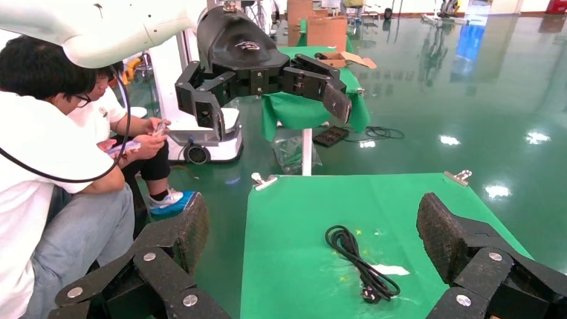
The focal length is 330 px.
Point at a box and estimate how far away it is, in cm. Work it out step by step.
Pixel: (326, 28)
Edges: (308, 34), (346, 34)
Span in the image = 346 - 308 = 38 px
Actual span ~ 28.0 cm
Depth = focal length * actual span / span in the image = 330 * 28.0 / 38 = 243.2 cm
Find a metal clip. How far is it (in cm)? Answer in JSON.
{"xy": [460, 178], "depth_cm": 89.7}
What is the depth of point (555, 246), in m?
1.294
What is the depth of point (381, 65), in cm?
332.2
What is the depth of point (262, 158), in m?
2.247
